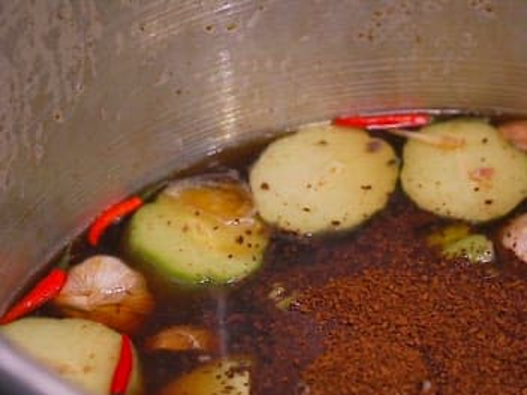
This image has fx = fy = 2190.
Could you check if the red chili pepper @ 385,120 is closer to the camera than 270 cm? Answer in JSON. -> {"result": true}
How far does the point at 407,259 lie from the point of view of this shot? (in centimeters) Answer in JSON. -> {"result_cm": 101.9}
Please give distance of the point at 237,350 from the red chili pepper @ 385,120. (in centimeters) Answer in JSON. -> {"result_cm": 18.4}
